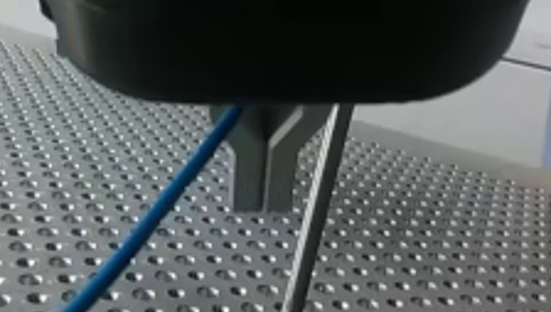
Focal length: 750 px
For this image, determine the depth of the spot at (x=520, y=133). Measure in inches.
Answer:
Roughly 41.6 in
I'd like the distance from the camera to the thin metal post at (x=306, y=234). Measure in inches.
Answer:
Roughly 10.3 in
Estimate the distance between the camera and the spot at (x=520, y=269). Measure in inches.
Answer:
Roughly 16.2 in
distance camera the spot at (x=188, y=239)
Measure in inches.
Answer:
Roughly 13.9 in
